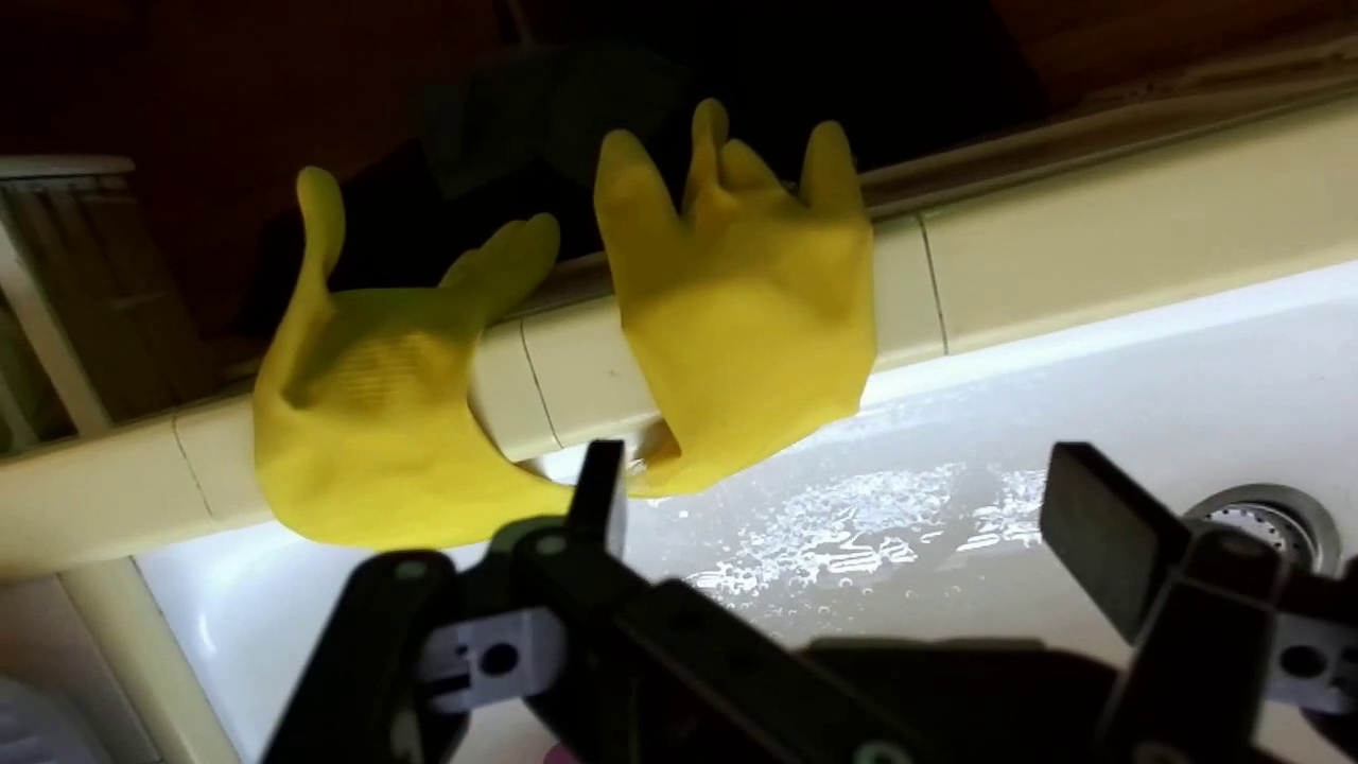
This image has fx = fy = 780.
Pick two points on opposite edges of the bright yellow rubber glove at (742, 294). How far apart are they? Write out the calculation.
Physical size ≈ 14.8 cm
Endpoints: (719, 104), (763, 459)
Size in the image = √((763 − 719)² + (459 − 104)²) = 358 px
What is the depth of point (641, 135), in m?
1.015
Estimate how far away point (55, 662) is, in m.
0.371
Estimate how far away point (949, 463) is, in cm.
49.4
